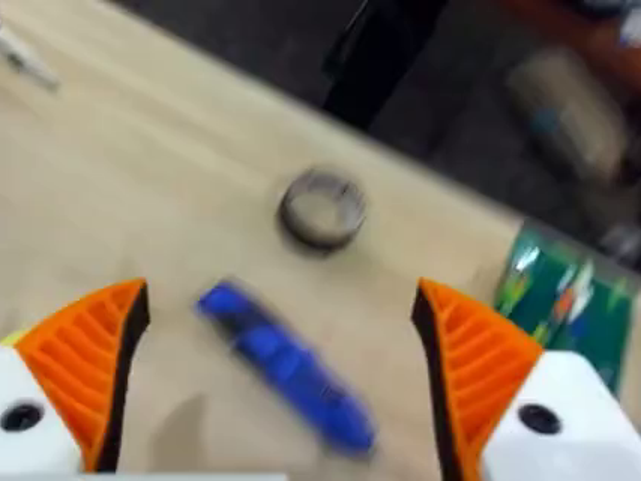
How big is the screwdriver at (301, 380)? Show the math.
Actual size: about 20.7 cm
Edges: (213, 286), (370, 452)
Size in pixels = sqrt((370 - 213)^2 + (452 - 286)^2) = 228 px
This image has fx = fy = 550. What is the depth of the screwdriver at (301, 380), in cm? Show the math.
Distance = focal length * actual size / size in pixels = 550 * 20.7 / 228 = 49.9 cm
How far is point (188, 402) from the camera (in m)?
0.506
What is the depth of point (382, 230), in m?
0.625
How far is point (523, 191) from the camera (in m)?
1.922
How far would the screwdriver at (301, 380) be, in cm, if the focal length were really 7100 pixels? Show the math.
Distance = focal length * actual size / size in pixels = 7100 * 20.7 / 228 = 644.6 cm
